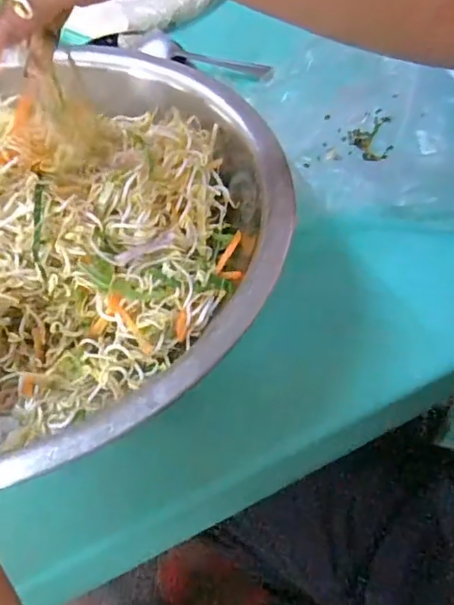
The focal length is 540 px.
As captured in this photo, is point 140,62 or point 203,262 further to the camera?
point 140,62

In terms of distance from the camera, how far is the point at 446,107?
0.544m

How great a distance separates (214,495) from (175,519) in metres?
0.028

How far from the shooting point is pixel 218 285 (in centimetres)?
37.7

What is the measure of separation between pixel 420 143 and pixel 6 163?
378 mm

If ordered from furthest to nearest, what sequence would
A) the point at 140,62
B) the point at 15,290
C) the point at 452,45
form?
1. the point at 140,62
2. the point at 15,290
3. the point at 452,45

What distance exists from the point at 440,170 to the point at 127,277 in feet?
1.005

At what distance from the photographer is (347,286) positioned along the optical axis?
0.450m

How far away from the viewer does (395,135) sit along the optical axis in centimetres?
53.2

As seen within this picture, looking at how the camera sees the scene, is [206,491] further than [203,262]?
No

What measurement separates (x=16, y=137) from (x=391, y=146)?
0.347 metres

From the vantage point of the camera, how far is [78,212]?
366 mm

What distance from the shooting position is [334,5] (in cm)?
32.5

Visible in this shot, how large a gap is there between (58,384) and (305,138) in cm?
33.7

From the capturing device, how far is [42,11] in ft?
0.959

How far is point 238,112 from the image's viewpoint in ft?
1.280

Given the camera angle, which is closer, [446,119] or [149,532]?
[149,532]

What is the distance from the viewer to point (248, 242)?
0.398 meters

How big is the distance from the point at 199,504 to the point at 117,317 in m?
0.134

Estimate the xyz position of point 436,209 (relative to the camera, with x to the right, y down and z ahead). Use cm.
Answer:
(18.4, -8.2, 47.4)

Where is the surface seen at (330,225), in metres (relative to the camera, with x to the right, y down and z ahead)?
(0.090, -0.067, 0.469)

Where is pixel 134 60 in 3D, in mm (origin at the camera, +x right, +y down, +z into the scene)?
(-74, -196, 433)

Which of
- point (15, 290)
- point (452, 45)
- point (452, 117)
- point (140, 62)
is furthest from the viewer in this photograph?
point (452, 117)
